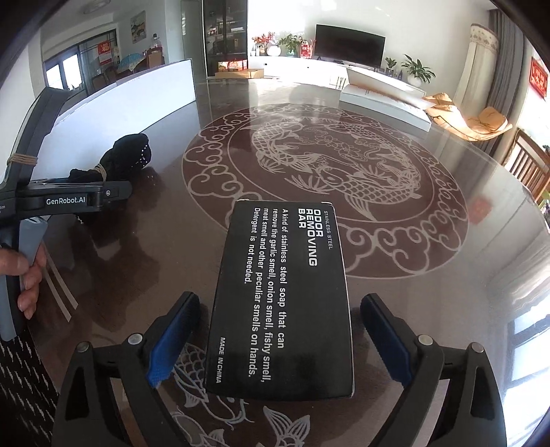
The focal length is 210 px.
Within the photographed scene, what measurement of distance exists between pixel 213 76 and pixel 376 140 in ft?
11.56

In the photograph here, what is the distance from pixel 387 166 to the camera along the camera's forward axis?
0.21 m

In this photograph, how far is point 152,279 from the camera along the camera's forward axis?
121 mm

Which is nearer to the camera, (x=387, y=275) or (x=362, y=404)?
(x=362, y=404)

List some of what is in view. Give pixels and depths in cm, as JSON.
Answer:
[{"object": "round table", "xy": [447, 241], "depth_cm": 14.7}]

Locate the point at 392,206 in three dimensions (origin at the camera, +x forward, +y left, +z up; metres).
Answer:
(0.169, -0.102, 0.026)

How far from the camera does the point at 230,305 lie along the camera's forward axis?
0.298 ft

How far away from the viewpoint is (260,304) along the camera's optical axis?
0.09m

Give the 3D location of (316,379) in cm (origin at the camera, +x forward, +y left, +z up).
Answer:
(6.9, -1.5, -5.7)

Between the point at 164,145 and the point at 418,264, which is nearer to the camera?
the point at 418,264

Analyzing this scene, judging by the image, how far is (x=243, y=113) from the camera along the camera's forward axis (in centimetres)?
28.9

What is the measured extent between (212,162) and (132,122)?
222mm

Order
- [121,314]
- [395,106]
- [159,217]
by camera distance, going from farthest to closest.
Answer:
[395,106]
[159,217]
[121,314]

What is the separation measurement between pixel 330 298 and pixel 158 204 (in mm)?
158

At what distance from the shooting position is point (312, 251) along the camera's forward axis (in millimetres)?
110

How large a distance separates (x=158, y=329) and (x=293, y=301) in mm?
61

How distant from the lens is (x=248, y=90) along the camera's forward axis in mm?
393

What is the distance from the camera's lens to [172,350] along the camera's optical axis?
0.241 feet
